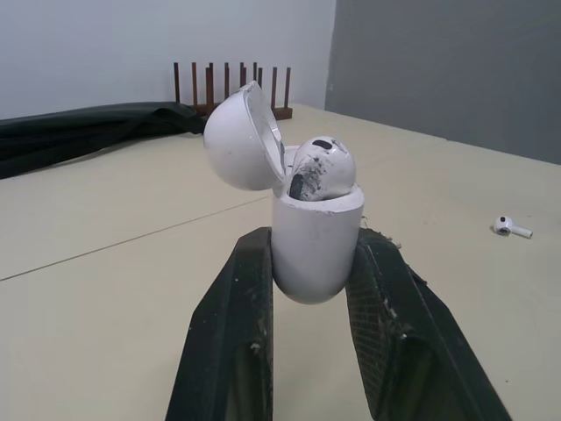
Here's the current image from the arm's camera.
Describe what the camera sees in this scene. Two dark gripper fingers hold up a small white case with an earbud sitting in it, above a pale tabletop. Another white earbud lies on the table to the right. Behind them are a dark bundle of fabric-like material and a brown rack with upright pegs, with a pale wall and a grey panel at the back.
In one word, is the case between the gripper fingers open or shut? Open
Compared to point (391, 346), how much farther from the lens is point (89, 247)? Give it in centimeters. 19.1 cm
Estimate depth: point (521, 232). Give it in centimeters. 29.9 cm
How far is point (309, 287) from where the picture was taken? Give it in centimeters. 8.0 cm
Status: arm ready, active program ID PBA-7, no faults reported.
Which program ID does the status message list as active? The active program ID is PBA-7.
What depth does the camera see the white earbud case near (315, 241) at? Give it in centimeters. 7.5 cm
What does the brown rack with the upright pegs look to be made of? Wood, by the look of it
